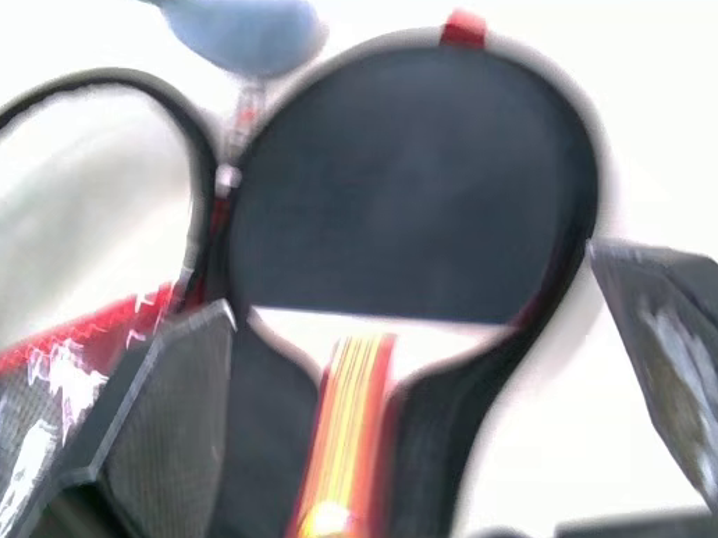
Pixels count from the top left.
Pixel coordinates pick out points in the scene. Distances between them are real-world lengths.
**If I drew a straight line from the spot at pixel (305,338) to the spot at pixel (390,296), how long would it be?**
0.040 meters

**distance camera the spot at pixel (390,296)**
0.234 meters

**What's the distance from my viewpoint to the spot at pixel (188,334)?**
0.089 meters

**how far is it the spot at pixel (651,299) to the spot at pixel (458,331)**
0.143 meters

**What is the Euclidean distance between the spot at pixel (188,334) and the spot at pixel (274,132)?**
0.211 meters

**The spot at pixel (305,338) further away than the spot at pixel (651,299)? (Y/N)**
Y

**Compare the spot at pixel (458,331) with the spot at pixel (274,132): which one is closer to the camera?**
the spot at pixel (458,331)

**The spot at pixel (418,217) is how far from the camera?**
0.248 meters

